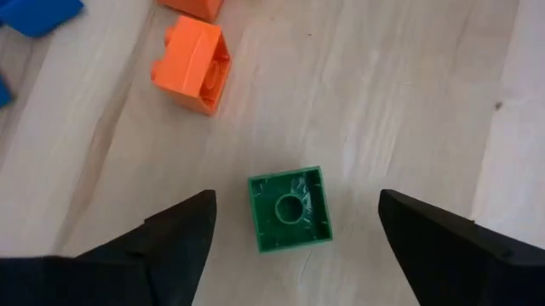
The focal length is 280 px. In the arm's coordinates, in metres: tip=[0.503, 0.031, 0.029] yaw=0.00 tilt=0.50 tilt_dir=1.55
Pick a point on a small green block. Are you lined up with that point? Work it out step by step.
Small green block: pixel (289, 209)
Going straight down, the gripper lands at: (298, 199)
Error right in the image ≈ -0.004 m
Error up in the image ≈ -0.004 m
Image right, in the arm's axes = (cos(yaw), sin(yaw)) = (cos(0.00), sin(0.00)) = (1.000, 0.000)
Image up, in the arm's axes = (-sin(yaw), cos(yaw)) = (0.000, 1.000)
Move = error right × image right + error up × image up = -0.004 × (1.000, 0.000) + (-0.004) × (0.000, 1.000) = (-0.004, -0.004) m
Target = tip + move = (0.503, 0.031) + (-0.004, -0.004) = (0.499, 0.027) m
Distance to move = √((-0.004)² + (-0.004)²) = 0.006 m
Lined up (within 0.02 m)? 0.006 < 0.02, so yes
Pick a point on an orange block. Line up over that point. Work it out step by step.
Orange block: pixel (193, 65)
Going straight down, the gripper lands at: (298, 199)
Error right in the image ≈ -0.044 m
Error up in the image ≈ 0.055 m
Image right, in the arm's axes = (cos(yaw), sin(yaw)) = (cos(0.00), sin(0.00)) = (1.000, 0.000)
Image up, in the arm's axes = (-sin(yaw), cos(yaw)) = (0.000, 1.000)
Move = error right × image right + error up × image up = -0.044 × (1.000, 0.000) + 0.055 × (0.000, 1.000) = (-0.044, 0.055) m
Target = tip + move = (0.503, 0.031) + (-0.044, 0.055) = (0.459, 0.086) m
Distance to move = √((-0.044)² + 0.055²) = 0.070 m
Lined up to begin with (within 0.02 m)? 0.070 ≥ 0.02, so no
